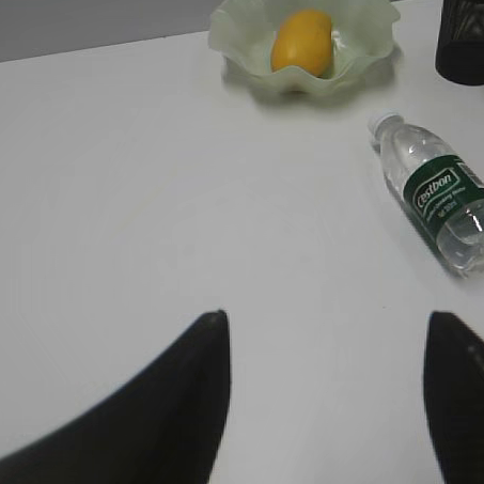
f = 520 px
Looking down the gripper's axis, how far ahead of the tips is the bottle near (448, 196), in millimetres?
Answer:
About 281 mm.
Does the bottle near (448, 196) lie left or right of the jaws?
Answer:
Right, judging by the image.
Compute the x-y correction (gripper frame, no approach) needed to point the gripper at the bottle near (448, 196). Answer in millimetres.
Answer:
Move 99 mm to the right and 62 mm down.
